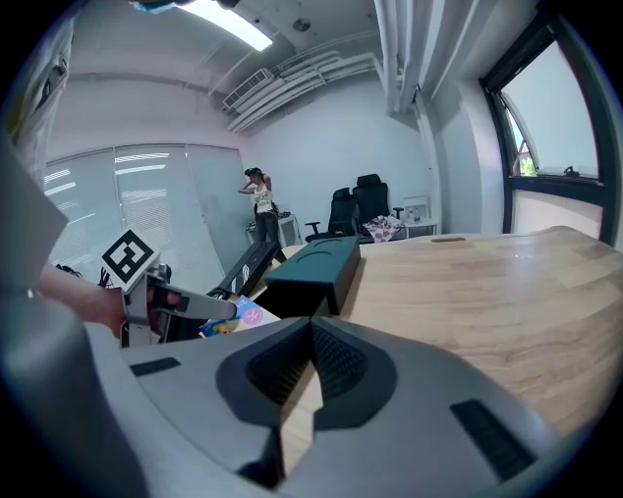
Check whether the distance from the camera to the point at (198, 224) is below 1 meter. no
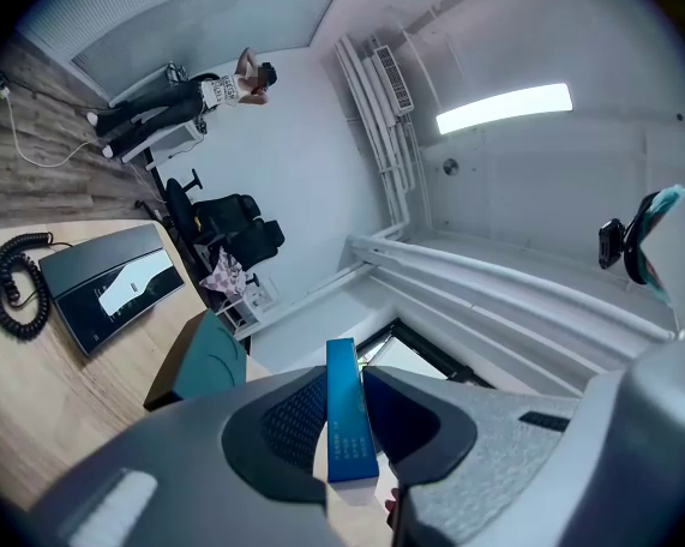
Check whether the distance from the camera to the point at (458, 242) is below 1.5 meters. no
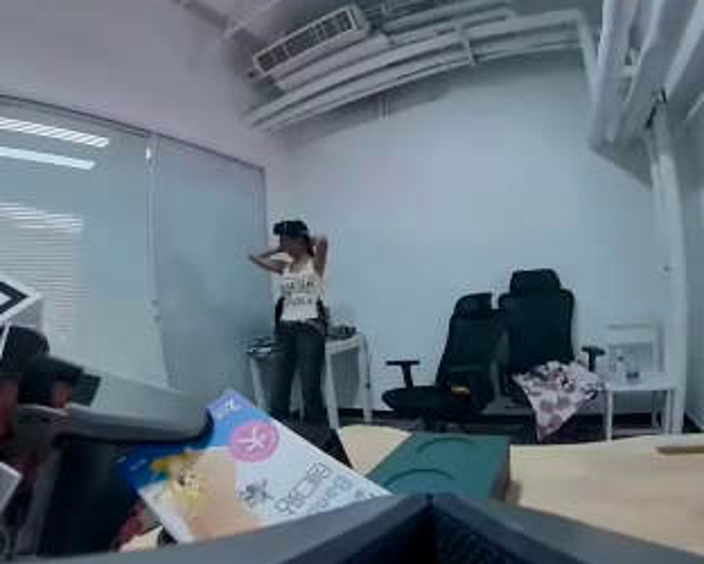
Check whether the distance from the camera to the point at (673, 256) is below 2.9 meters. yes
